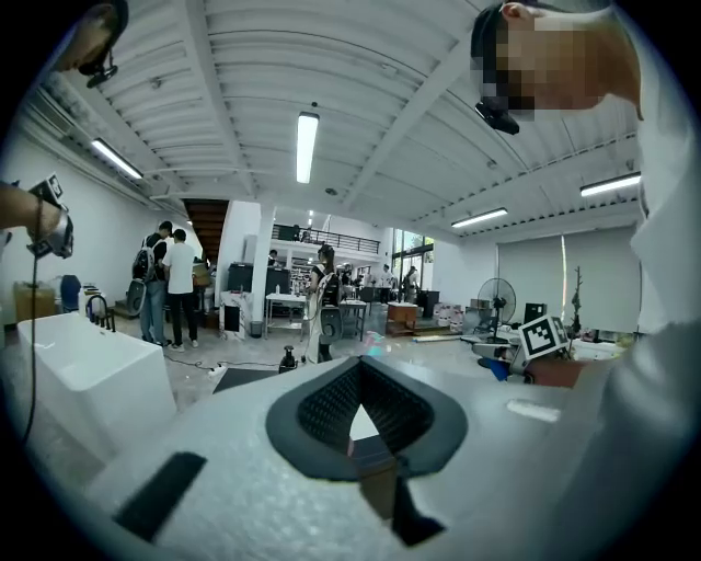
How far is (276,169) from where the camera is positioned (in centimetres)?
228.9

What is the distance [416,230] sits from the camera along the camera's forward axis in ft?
13.24

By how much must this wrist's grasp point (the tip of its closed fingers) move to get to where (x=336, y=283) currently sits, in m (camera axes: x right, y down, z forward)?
(-0.253, 0.011, 2.064)

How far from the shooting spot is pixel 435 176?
2.15m

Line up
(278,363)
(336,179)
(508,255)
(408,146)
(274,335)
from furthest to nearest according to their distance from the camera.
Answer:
1. (508,255)
2. (274,335)
3. (336,179)
4. (278,363)
5. (408,146)

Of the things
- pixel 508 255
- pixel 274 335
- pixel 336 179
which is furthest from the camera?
pixel 508 255

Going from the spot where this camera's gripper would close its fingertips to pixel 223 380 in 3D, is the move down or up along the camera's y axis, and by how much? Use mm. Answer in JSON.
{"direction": "down", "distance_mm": 326}

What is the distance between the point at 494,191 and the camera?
6.579 feet

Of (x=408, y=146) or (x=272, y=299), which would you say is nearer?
(x=408, y=146)

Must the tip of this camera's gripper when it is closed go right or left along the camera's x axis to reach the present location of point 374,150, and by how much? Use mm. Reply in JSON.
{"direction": "right", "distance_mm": 233}

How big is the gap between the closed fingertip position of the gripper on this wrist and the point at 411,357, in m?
2.92

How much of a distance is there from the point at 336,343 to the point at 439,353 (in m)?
1.94

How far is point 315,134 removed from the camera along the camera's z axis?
129.0cm

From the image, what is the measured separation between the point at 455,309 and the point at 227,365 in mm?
4947

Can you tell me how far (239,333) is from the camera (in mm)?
2379

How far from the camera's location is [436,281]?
16.943 feet

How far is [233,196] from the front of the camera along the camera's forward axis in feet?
8.92

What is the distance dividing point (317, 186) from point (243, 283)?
241.2cm

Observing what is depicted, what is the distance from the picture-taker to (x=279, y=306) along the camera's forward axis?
3399 millimetres

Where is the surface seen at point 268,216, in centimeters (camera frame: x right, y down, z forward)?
(-174.1, -125.2, 299.4)

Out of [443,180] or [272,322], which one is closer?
[443,180]

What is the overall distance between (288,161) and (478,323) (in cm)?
514.0

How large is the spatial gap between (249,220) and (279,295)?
257.5cm

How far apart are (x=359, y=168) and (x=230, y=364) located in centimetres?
325.0

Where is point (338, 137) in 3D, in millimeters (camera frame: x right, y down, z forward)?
(-197, -1706, 1634)

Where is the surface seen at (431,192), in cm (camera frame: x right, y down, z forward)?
(134.9, -153.8, 260.0)

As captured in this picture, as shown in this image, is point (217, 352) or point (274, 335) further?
point (274, 335)
